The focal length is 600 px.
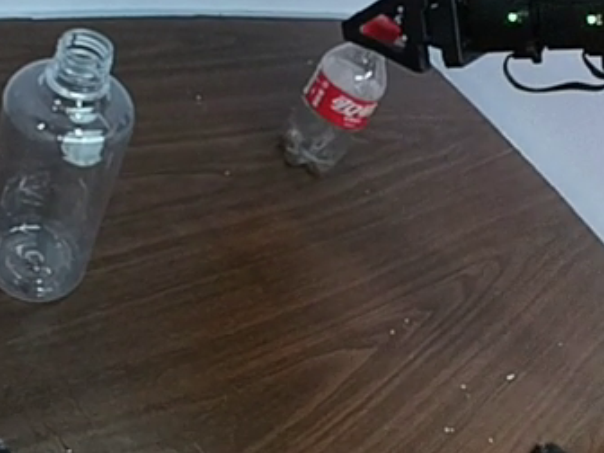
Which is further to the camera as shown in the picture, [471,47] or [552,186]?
[552,186]

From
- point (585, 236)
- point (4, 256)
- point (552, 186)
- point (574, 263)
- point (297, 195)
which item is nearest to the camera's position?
point (4, 256)

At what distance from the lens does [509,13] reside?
1.297ft

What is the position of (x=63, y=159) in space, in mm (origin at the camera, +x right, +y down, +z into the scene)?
(-111, -30, 266)

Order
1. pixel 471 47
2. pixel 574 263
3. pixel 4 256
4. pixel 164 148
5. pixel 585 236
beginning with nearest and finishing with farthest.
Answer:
pixel 4 256 → pixel 471 47 → pixel 164 148 → pixel 574 263 → pixel 585 236

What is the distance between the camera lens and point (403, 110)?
740 mm

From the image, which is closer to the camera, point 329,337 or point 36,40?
point 329,337

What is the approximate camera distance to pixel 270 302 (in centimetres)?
43.9

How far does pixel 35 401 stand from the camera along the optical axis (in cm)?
30.8

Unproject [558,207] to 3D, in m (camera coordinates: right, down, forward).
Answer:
(0.345, -0.021, 0.767)

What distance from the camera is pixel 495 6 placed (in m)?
0.398

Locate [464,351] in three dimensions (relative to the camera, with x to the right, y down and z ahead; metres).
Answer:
(0.139, 0.107, 0.499)

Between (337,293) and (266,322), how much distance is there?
7.4 cm

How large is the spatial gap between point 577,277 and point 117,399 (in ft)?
1.793

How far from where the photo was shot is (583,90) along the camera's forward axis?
2.613ft

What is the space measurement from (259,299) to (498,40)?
0.841 ft

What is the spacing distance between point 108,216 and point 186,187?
77mm

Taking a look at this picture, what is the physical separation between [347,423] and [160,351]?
0.135 meters

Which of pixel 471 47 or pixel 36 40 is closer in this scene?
pixel 471 47

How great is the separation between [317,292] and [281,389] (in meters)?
0.098

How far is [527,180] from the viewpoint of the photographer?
0.773 meters

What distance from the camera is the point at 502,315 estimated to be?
0.554 meters

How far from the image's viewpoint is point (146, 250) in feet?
1.373
